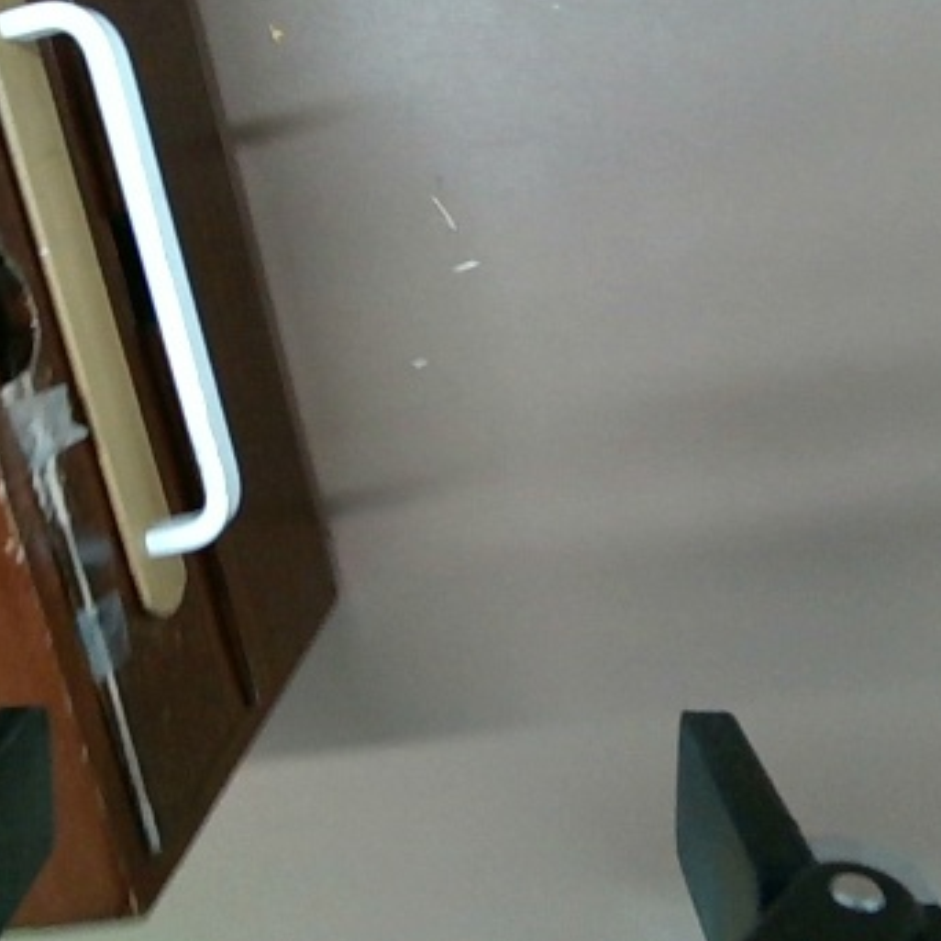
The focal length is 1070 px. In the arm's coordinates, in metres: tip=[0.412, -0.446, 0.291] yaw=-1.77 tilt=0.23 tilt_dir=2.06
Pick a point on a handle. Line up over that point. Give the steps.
Handle: pixel (155, 282)
Spot straight below the gripper: (538, 314)
Error right in the image ≈ -0.095 m
Error up in the image ≈ 0.043 m
Image right, in the arm's axes = (cos(yaw), sin(yaw)) = (cos(-1.77), sin(-1.77)) = (-0.198, -0.980)
Image up, in the arm's axes = (-sin(yaw), cos(yaw)) = (0.980, -0.198)
Move = error right × image right + error up × image up = -0.095 × (-0.198, -0.980) + 0.043 × (0.980, -0.198) = (0.061, 0.085) m
New position = tip + move = (0.412, -0.446) + (0.061, 0.085) = (0.473, -0.361) m
Length of the move = √(0.061² + 0.085²) = 0.105 m
Lined up already (within 0.02 m)? 0.105 ≥ 0.02, so no
